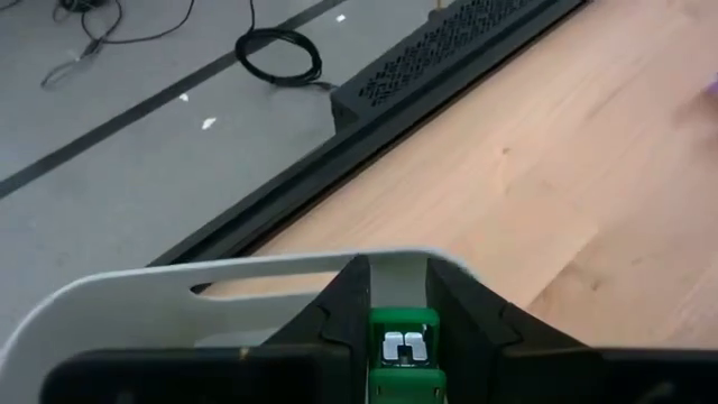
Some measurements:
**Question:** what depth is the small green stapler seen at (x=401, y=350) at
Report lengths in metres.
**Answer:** about 0.083 m

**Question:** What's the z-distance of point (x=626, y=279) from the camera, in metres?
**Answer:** about 0.182 m

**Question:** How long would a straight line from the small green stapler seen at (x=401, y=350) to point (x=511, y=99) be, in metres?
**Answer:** about 0.202 m

